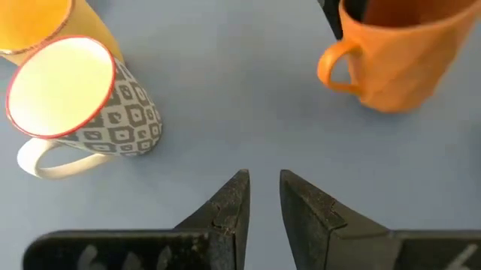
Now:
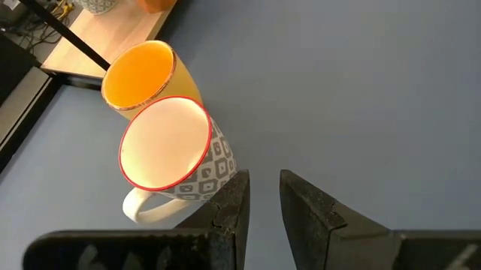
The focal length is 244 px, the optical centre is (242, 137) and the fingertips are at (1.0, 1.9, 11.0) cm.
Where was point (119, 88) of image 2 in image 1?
[7, 30]
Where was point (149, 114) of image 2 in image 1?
[43, 57]
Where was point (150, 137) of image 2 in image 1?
[45, 83]
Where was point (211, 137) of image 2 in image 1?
[115, 78]
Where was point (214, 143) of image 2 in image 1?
[120, 85]
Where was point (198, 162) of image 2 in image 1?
[100, 104]
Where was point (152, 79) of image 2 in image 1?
[49, 19]
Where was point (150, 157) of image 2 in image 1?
[46, 104]
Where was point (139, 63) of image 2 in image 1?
[30, 0]
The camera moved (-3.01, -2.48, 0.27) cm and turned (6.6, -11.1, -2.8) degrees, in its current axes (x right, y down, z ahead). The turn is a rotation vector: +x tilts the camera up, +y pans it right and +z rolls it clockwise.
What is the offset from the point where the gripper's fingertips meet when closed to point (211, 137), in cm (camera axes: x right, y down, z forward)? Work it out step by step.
Match in image 1: (115, 78)
Lens distortion: small
With the camera's turn undone = (115, 78) rotated by (-6.6, 11.1, 2.8) degrees = (174, 106)
Disparity in x = 174 - 211 = -37 px
Pixels from centre = 174 - 242 = -68 px
Depth = (focal length · move right - pixels from centre · move ahead) / disparity = (244 · (-3.01) - (-68) · 0.27) / (-37) = (-734.44 - (-18.36)) / (-37) = -716.08 / (-37) = 19.4 cm
Right of the camera = (x - centre x) · depth / focal length = (211 - 242) · 19.4 / 244 = -2.5 cm
Down from the camera = (y - centre y) · depth / focal length = (137 - 137) · 19.4 / 244 = 0.0 cm
Offset = (right, down, depth) - fingertips = (-2.5, 0.0, 19.4) - (1.0, 1.9, 11.0) = (-3.5, -1.9, 8.4) cm
Would closing now pinch that exact spot? no
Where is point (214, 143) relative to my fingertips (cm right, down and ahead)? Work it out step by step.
Match in image 1: (120, 85)
Lens distortion: small
With the camera's turn undone = (120, 85) rotated by (-6.6, 11.1, 2.8) degrees = (178, 112)
Disparity in x = 178 - 214 = -36 px
Pixels from centre = 178 - 242 = -64 px
Depth = (focal length · move right - pixels from centre · move ahead) / disparity = (244 · (-3.01) - (-64) · 0.27) / (-36) = (-734.44 - (-17.28)) / (-36) = -717.16 / (-36) = 19.9 cm
Right of the camera = (x - centre x) · depth / focal length = (214 - 242) · 19.9 / 244 = -2.3 cm
Down from the camera = (y - centre y) · depth / focal length = (143 - 137) · 19.9 / 244 = 0.5 cm
Offset = (right, down, depth) - fingertips = (-2.3, 0.5, 19.9) - (1.0, 1.9, 11.0) = (-3.3, -1.4, 8.9) cm
Would closing now pinch that exact spot? no
